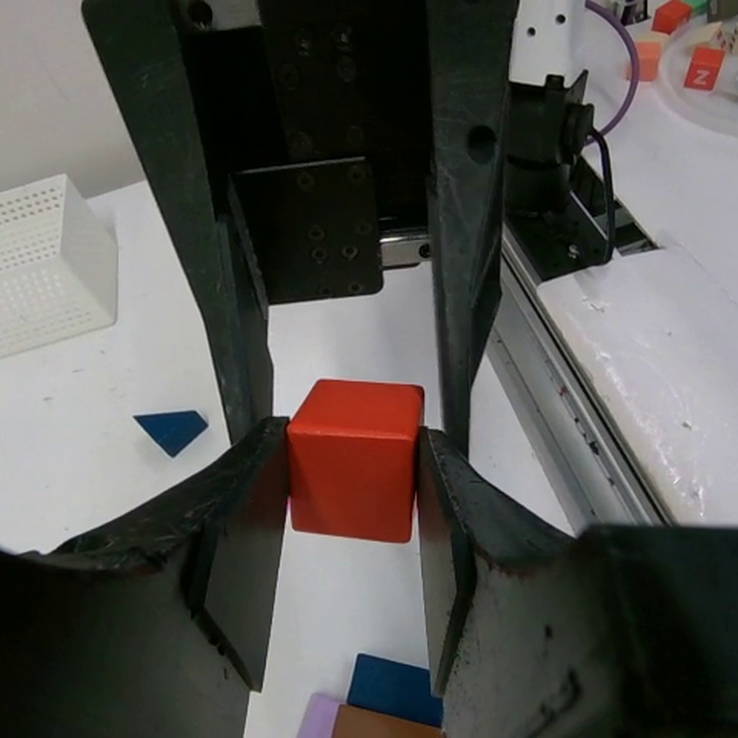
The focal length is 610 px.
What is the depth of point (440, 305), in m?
0.146
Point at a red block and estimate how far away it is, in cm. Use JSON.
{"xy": [354, 429], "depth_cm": 13.7}
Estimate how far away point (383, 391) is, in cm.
15.7
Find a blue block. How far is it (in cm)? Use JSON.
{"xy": [172, 431], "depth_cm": 49.7}
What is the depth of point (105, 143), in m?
0.745
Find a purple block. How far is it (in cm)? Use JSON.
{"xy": [320, 715], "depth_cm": 36.8}
